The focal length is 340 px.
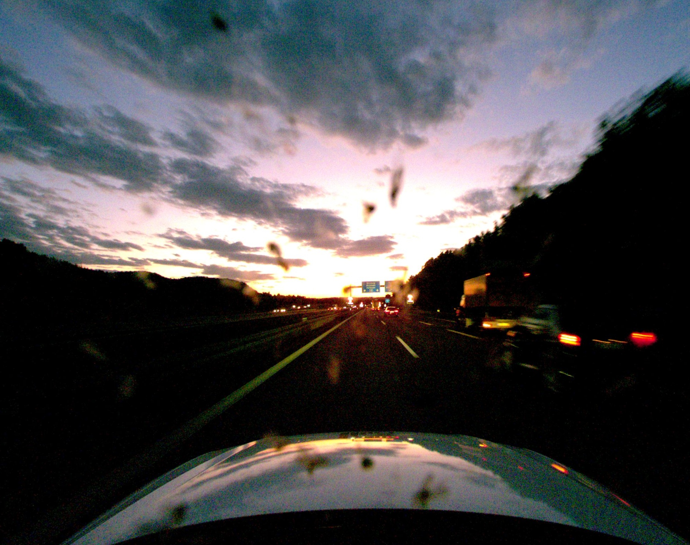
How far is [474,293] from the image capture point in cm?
1766

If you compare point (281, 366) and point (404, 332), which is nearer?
point (281, 366)

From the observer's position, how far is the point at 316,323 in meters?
23.6

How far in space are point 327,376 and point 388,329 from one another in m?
14.7

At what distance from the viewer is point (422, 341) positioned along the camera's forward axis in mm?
13947

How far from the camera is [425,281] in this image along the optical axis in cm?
7398

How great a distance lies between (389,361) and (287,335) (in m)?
7.72

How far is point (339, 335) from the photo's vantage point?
16938mm

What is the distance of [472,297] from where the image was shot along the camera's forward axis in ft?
59.0

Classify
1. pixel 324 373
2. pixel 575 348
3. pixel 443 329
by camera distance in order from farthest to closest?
pixel 443 329 > pixel 324 373 > pixel 575 348

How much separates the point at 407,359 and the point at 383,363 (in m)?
0.83

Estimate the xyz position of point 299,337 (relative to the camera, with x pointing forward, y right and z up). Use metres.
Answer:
(17.25, -2.29, -3.24)

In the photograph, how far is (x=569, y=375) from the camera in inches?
200

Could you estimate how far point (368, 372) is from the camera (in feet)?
24.5

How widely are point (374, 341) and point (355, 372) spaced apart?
670 centimetres

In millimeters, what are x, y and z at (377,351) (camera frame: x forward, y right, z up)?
(10765, 1036, -2508)

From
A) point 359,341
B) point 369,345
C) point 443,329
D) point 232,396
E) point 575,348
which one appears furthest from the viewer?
point 443,329

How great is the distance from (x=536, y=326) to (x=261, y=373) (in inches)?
228

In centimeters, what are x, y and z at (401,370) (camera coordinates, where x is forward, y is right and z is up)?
(770, 131, -224)

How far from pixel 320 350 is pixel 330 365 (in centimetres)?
278

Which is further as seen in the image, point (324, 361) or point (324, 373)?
point (324, 361)

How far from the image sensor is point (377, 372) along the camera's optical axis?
7.41m

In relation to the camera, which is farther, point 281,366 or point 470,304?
point 470,304
